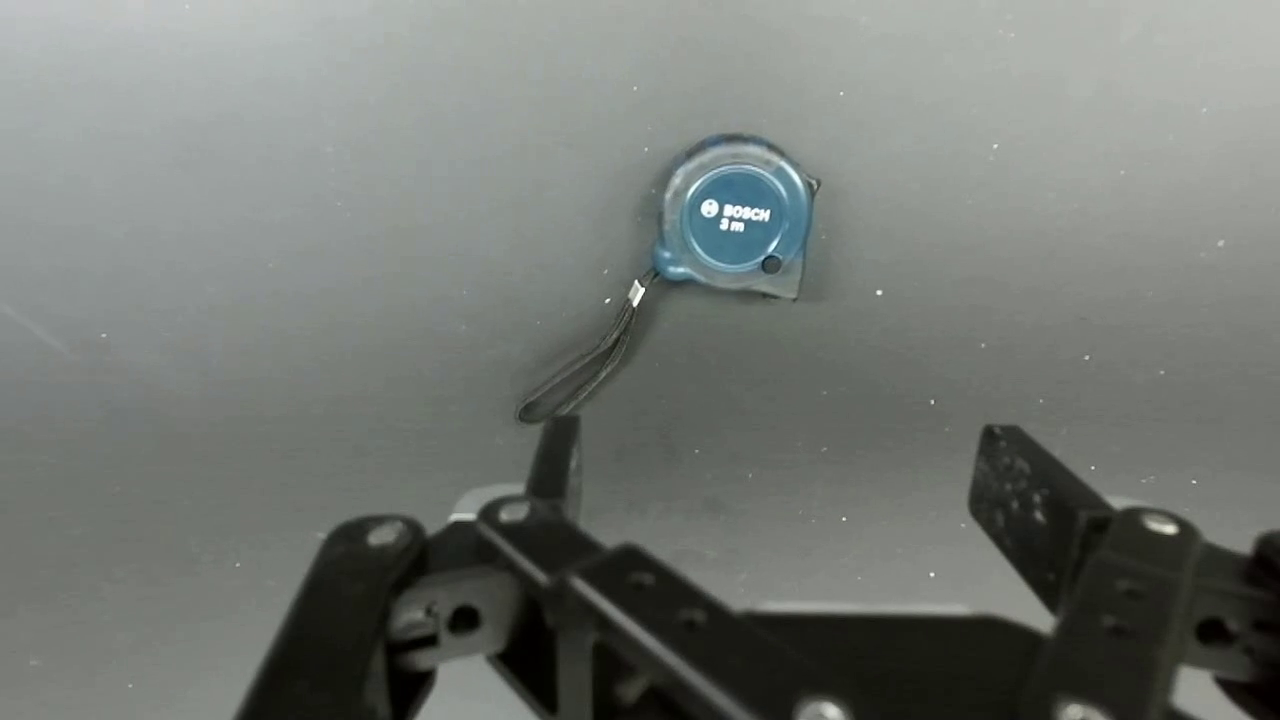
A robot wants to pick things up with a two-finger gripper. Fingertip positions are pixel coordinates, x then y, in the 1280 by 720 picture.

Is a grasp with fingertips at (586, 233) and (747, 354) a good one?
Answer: No

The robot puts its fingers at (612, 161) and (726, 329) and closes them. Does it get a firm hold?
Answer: No

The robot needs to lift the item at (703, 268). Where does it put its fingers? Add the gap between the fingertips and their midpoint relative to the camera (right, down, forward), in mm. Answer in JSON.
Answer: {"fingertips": [[636, 194], [827, 222]], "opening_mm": 81, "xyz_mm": [36, -65, 308]}

